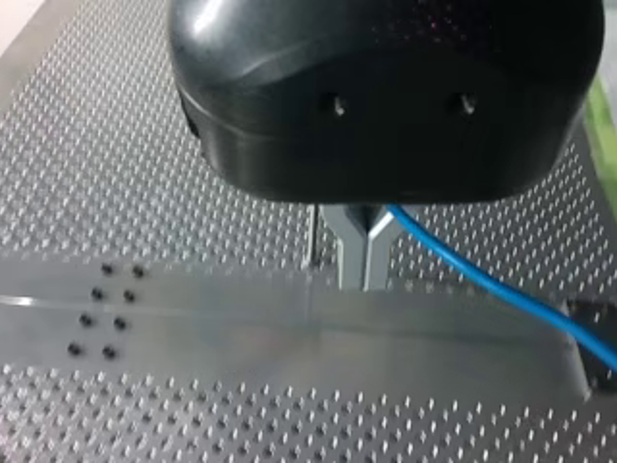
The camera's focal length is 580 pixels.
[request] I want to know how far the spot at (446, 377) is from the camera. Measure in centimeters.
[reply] Looks like 50.6 cm.
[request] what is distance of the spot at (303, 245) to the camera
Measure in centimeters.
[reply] About 60.6 cm from the camera.
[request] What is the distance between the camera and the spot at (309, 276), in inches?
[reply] Somewhere near 22.8 in.
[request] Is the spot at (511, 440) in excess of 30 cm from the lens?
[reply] yes
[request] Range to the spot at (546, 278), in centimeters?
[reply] Maybe 58.8 cm.
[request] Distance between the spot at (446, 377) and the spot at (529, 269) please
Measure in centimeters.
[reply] It comes to 16.3 cm.
